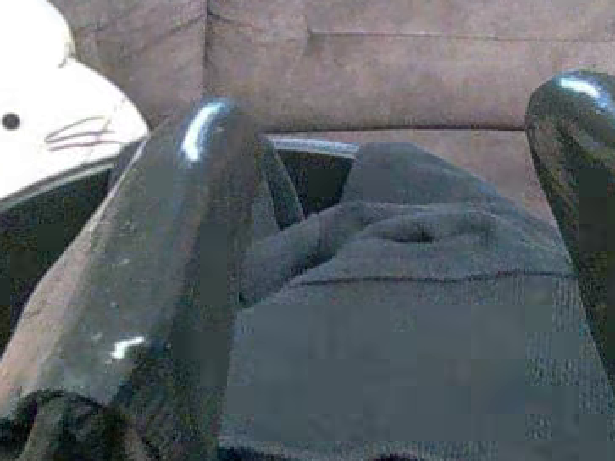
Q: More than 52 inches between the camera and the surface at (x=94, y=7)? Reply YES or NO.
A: NO
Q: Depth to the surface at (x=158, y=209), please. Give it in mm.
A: around 69 millimetres
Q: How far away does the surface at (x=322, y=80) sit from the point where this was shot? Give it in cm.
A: around 91.9 centimetres
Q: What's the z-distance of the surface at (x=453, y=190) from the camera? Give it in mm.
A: around 312 millimetres
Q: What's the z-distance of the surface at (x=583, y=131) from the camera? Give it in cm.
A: around 8.7 centimetres
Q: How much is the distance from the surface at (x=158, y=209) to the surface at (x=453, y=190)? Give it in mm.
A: around 257 millimetres
